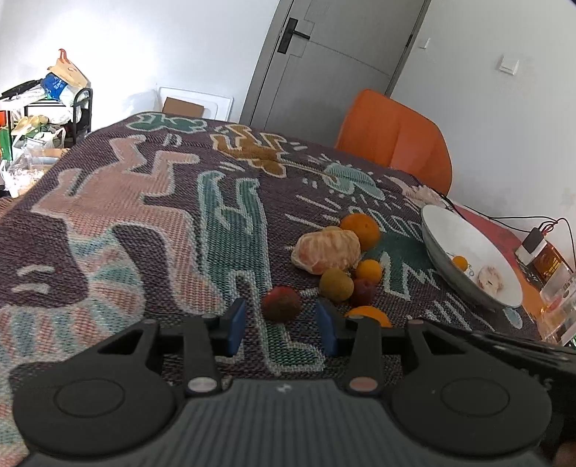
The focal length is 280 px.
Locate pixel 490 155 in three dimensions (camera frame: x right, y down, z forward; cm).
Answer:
(85.5, -33.5, 89.3)

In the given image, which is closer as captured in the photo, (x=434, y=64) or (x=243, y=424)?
(x=243, y=424)

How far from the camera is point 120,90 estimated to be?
129.0cm

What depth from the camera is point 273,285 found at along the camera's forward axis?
0.685ft

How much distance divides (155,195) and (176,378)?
177 mm

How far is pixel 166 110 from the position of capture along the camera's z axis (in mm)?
1409

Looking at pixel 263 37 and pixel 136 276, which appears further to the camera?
pixel 263 37

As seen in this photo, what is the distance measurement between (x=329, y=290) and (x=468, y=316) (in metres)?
0.186

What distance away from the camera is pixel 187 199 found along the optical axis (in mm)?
252

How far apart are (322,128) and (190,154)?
1.540 meters

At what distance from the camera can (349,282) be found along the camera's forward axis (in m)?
0.211

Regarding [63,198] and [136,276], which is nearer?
[136,276]

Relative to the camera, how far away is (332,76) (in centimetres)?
148.9

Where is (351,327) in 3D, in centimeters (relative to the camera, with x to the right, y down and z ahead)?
(2.4, 3.6, 9.8)

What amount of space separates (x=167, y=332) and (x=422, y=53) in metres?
1.885

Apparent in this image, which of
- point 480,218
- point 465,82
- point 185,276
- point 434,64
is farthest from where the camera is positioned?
point 434,64

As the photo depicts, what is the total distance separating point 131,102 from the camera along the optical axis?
1229 millimetres

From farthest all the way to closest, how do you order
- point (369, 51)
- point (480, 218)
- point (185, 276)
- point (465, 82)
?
point (369, 51)
point (465, 82)
point (480, 218)
point (185, 276)

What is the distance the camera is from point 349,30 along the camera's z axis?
130.0 cm

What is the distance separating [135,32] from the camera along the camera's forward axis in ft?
3.560

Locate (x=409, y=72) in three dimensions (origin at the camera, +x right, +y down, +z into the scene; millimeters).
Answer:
(778, -1031, 1408)

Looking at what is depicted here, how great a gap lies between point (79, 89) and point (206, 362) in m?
1.775

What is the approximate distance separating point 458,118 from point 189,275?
1393 mm
